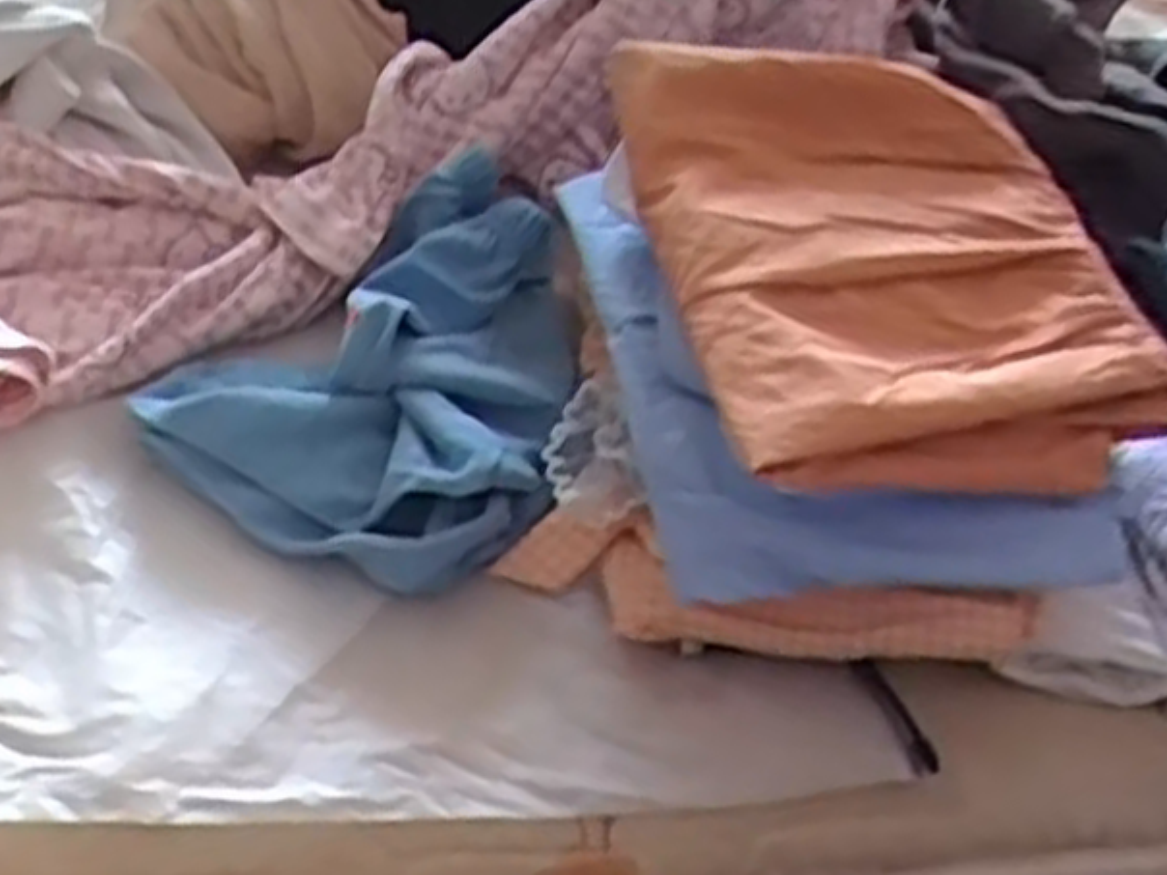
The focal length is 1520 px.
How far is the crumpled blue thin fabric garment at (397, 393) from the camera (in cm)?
77.8
